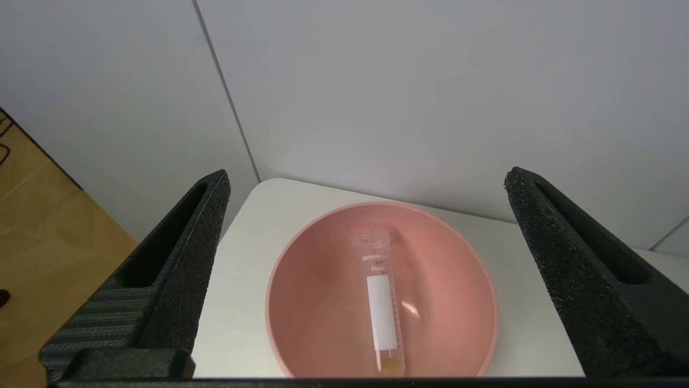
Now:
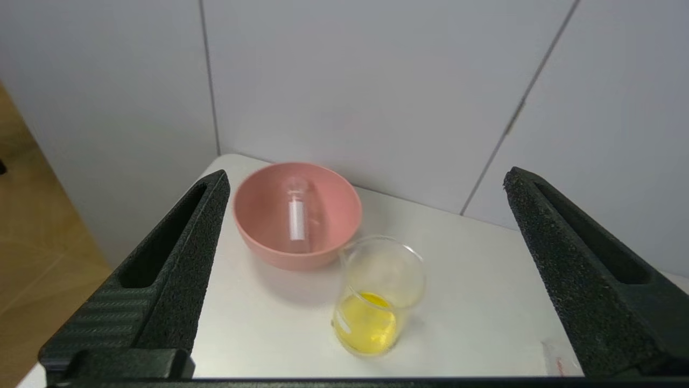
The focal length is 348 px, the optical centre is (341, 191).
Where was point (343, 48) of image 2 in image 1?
out of view
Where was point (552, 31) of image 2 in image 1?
out of view
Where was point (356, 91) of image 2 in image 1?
[462, 68]
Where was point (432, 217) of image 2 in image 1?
hidden
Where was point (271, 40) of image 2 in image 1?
out of view
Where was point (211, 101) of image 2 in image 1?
[232, 112]
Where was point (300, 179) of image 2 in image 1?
[378, 229]
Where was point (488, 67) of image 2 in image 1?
out of view
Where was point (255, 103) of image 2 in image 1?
[294, 108]
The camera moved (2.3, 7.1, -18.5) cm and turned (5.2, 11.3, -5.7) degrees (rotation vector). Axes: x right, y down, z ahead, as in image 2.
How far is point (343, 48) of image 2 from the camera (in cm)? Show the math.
Same point in image 1: out of view, so can't triangulate
Depth ≈ 41.3 cm
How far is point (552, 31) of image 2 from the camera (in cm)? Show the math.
Same point in image 1: out of view, so can't triangulate
Depth ≈ 34.9 cm
